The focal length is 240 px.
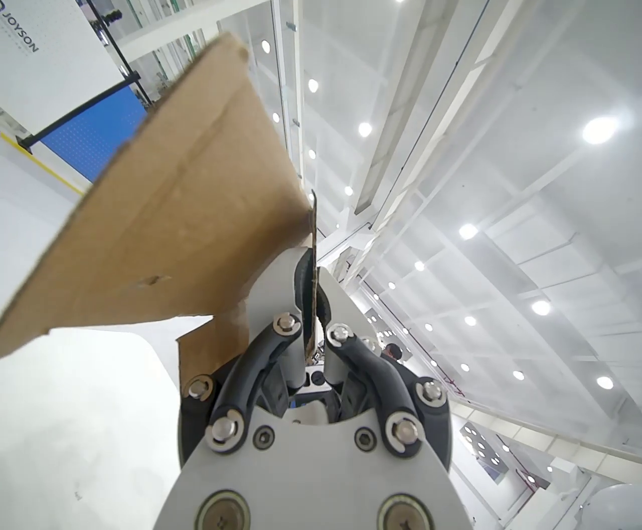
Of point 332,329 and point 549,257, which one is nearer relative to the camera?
point 332,329

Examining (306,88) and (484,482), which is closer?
(306,88)

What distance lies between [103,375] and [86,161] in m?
2.995

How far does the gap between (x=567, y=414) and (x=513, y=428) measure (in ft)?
5.122

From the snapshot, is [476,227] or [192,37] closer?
[476,227]

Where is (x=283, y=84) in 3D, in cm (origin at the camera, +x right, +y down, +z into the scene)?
(-52.4, -338.5, 420.3)

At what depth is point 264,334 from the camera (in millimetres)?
83

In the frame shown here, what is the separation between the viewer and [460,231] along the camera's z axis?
3.593 metres

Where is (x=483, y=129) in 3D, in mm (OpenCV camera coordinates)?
(1882, -1566, 2526)

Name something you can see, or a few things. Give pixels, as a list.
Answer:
- carton [176,226]

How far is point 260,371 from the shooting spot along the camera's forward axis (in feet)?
0.248

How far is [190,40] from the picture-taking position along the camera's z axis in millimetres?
3840

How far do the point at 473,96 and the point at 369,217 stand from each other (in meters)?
3.165

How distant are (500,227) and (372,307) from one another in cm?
483.8

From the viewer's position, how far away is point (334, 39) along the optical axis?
3272mm

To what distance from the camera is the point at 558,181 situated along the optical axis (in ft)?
7.379

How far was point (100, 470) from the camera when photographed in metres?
0.263

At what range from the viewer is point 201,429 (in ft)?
0.214
